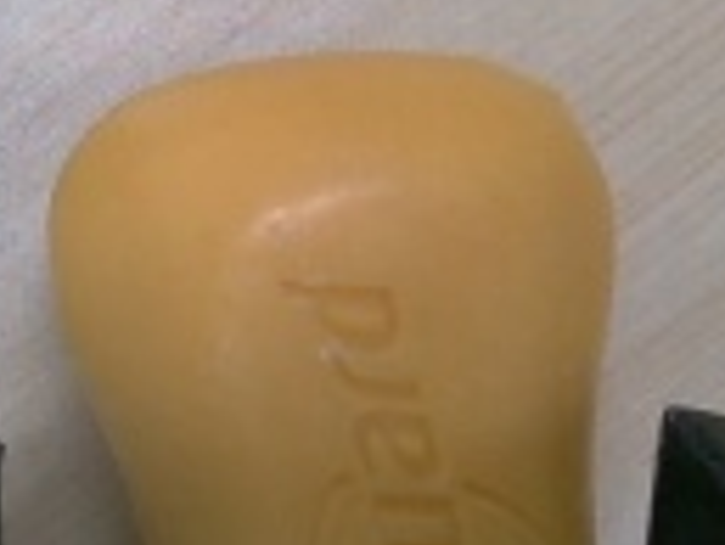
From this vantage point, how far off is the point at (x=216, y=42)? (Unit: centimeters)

Its depth is about 13 cm.

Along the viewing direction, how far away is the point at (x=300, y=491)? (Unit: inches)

Somewhere near 3 in.

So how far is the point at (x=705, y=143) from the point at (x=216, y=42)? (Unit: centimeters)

That's roughly 6 cm.

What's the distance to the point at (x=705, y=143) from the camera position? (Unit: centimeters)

It's about 14 cm away.

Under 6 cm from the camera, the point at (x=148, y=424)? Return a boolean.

False

